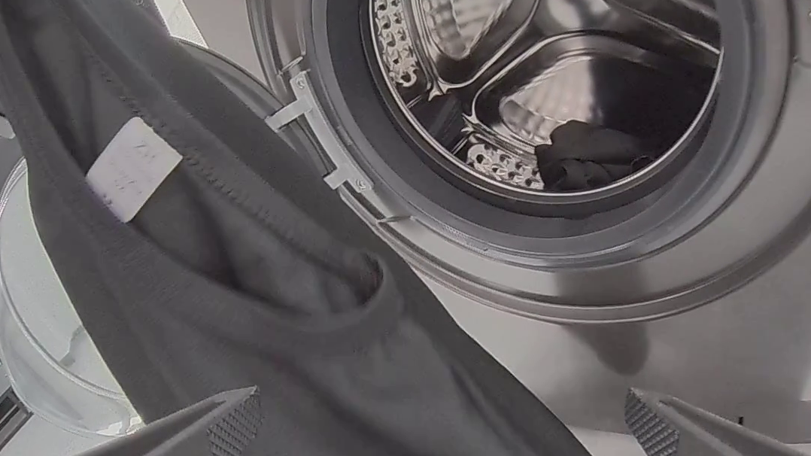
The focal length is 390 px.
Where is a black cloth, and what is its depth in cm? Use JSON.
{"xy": [584, 155], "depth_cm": 36.6}
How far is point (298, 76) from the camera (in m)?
0.348
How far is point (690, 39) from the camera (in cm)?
39.9
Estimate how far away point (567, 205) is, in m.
0.349
